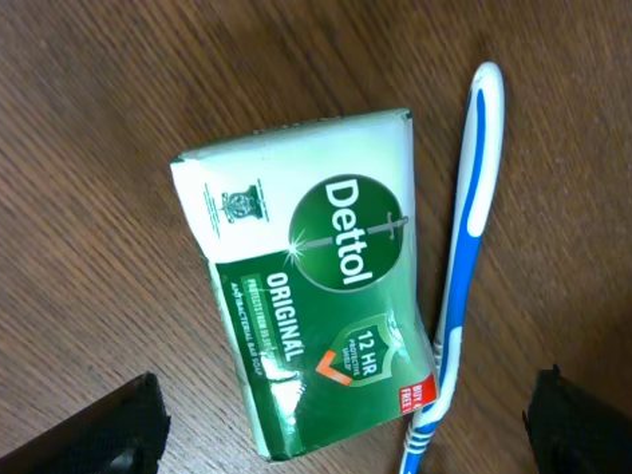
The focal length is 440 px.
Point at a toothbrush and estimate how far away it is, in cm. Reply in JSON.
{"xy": [485, 118], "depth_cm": 12.4}
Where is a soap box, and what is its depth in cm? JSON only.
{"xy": [297, 193], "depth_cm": 9.6}
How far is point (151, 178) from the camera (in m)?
0.117
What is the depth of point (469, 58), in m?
0.131
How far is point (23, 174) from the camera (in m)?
0.108
